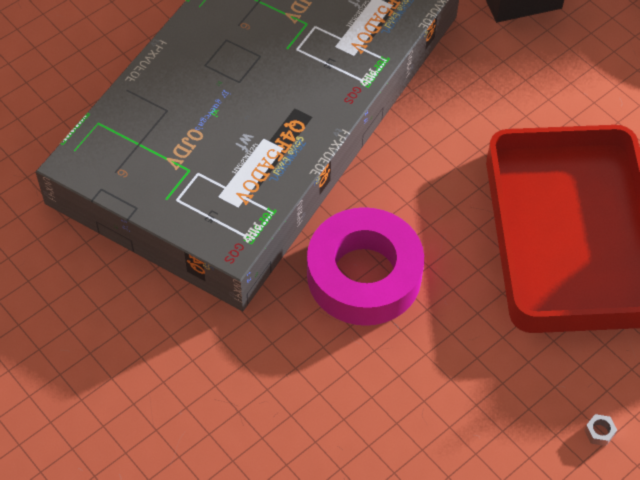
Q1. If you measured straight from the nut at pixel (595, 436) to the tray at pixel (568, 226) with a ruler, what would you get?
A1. 4.8 inches

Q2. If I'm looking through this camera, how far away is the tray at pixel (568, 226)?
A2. 28.0 inches

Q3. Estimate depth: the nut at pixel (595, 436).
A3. 25.4 inches

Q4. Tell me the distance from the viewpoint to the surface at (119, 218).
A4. 26.7 inches

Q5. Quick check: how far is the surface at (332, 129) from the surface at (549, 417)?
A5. 7.4 inches

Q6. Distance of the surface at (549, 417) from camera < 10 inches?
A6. No

